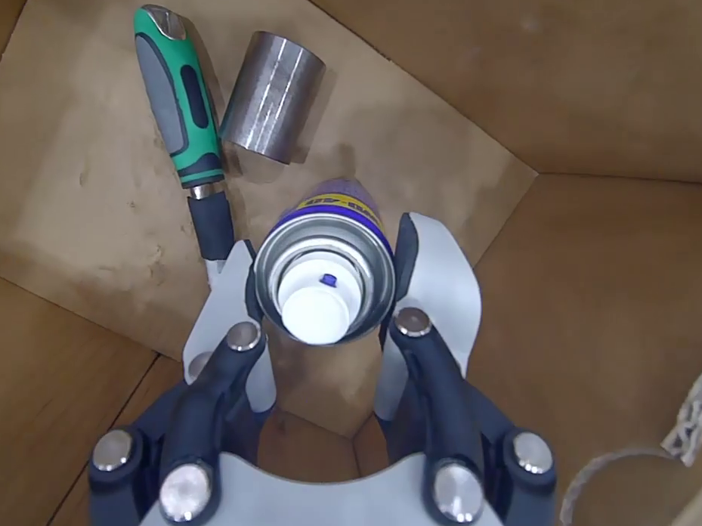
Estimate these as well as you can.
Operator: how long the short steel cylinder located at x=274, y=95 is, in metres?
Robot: 0.057
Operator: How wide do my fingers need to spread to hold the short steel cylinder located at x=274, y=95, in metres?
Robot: 0.039
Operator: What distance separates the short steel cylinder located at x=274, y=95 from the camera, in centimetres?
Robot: 18.1
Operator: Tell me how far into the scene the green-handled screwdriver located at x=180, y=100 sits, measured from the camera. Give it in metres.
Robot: 0.180
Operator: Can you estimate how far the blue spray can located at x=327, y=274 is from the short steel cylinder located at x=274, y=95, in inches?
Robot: 4.7
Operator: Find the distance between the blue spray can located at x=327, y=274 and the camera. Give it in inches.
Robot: 3.8
